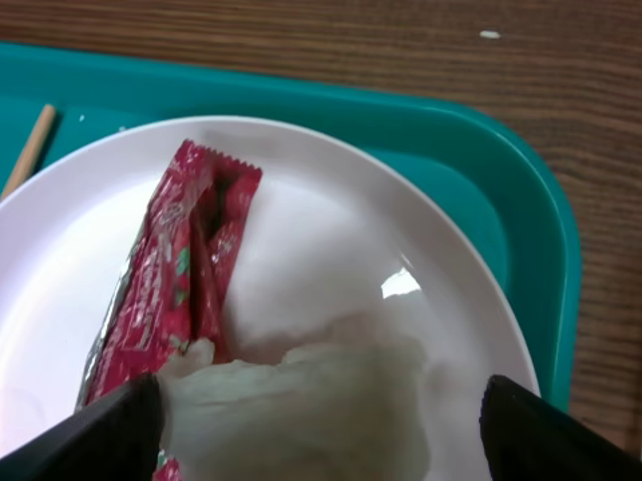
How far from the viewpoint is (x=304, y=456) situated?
11.6 centimetres

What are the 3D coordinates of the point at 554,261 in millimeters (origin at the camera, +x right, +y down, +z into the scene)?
(68, 6, 125)

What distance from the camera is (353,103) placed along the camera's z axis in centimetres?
14.1

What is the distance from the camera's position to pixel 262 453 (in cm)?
11.5

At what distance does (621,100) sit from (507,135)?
0.051m

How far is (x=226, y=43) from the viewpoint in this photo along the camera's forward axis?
0.544 feet

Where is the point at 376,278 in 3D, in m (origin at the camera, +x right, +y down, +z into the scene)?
(0.017, 0.012, 0.136)

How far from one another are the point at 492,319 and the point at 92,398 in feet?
0.378

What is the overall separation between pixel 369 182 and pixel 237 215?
0.043 m

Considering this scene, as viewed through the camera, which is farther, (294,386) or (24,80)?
(24,80)

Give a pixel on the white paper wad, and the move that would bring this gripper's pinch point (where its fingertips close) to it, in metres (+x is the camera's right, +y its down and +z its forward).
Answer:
(296, 393), offset (-0.006, 0.007, 0.022)

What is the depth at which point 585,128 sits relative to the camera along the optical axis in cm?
14.8

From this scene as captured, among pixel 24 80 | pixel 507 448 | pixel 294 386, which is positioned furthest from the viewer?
pixel 24 80

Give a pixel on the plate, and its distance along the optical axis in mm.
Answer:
(30,333), 139 mm

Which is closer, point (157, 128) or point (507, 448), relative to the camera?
point (507, 448)

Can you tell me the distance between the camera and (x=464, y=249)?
0.122 meters

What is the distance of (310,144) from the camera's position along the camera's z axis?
12.9 centimetres

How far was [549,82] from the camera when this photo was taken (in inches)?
5.98

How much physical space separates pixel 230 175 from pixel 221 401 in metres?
0.067
